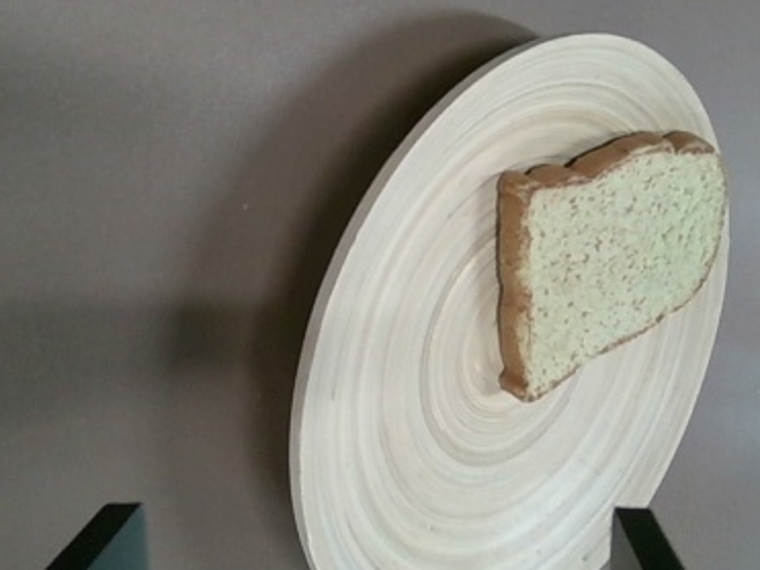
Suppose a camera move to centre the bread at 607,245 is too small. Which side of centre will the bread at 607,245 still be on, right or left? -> Right
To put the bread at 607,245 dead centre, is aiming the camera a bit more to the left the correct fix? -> No
